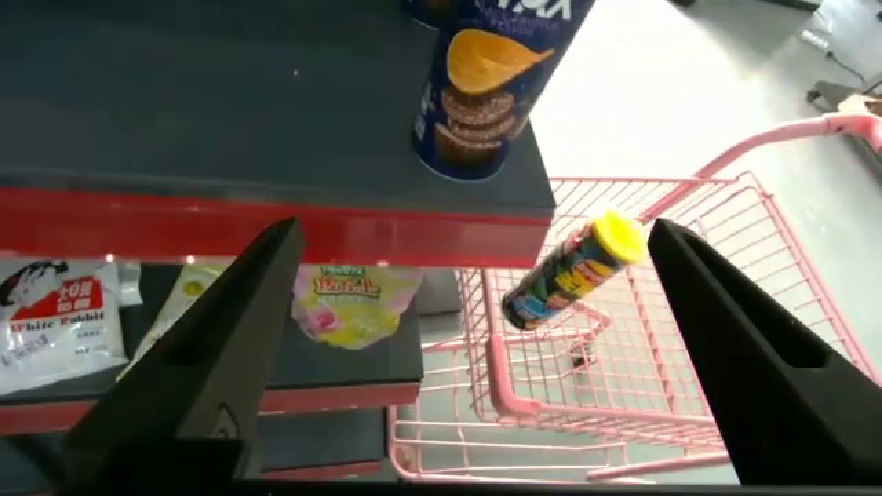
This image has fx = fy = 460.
How about the yellow lid near (616, 232), does it exceed 10 cm across? Reply YES or NO.
Answer:
NO.
Depth of the can near (503, 36) from the viewer? [centimetres] Round it. Use a full sentence.
Answer:
Looking through the camera, the can near (503, 36) is about 21 cm away.
Tell me the distance from the viewpoint to the yellow lid near (616, 232). [centimetres] Round it. Use a full sentence.
Answer:
The distance from the camera to the yellow lid near (616, 232) comes out to 47 cm.
